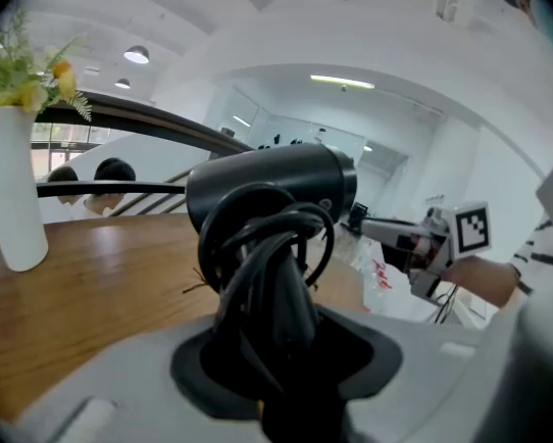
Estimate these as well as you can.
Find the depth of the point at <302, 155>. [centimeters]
11.7 centimeters
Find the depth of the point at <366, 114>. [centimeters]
277.0 centimeters
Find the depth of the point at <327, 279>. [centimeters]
49.6 centimeters
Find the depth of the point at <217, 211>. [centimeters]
9.6 centimeters
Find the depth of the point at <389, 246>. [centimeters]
22.1 centimeters
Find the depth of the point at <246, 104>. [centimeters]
323.8 centimeters
